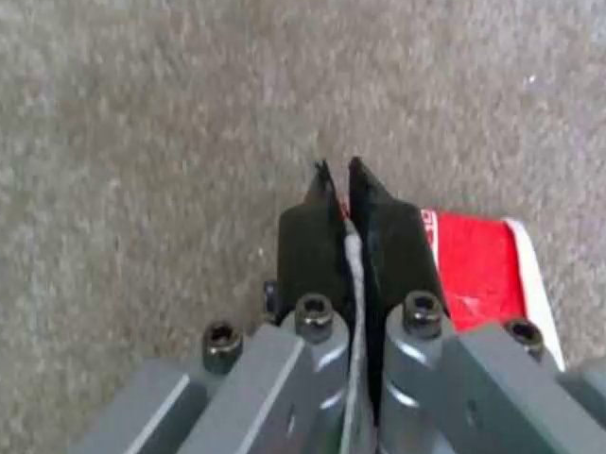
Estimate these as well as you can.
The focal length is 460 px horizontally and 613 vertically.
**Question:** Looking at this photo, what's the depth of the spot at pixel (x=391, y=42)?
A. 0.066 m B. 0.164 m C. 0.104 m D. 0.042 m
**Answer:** B. 0.164 m

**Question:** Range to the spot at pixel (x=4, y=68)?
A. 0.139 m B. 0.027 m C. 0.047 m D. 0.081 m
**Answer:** A. 0.139 m

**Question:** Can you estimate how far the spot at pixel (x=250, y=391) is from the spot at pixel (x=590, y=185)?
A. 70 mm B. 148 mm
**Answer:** B. 148 mm

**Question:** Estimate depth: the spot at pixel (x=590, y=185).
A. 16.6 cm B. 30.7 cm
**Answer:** A. 16.6 cm

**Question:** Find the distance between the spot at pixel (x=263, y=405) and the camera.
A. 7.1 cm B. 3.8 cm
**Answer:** A. 7.1 cm

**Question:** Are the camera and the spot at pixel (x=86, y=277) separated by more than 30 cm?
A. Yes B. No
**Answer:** B. No

